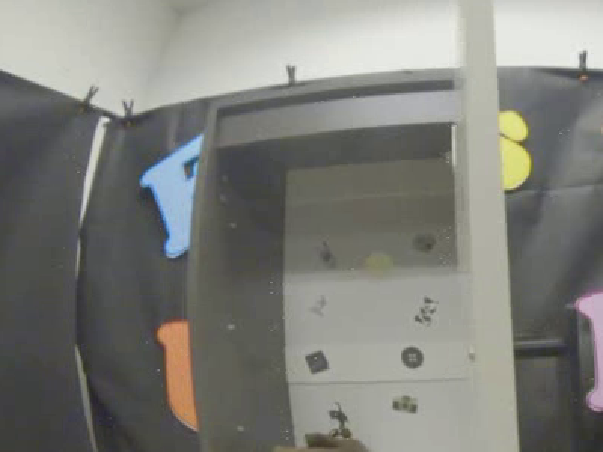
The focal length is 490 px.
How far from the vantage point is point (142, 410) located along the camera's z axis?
88.6cm

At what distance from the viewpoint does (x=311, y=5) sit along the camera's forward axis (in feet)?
5.343

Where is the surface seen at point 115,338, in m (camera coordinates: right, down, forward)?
(-0.414, 0.231, 0.947)

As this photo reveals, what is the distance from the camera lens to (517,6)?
1.274 m

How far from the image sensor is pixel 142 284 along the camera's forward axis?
37.39 inches

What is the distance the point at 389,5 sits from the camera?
149.5 centimetres

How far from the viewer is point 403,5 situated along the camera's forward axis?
4.834 feet

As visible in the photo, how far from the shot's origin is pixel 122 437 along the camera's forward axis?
89.9 centimetres

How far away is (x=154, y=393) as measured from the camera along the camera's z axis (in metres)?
0.881

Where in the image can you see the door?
[486,368]

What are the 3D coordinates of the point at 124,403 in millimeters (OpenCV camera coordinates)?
(-406, 373, 908)
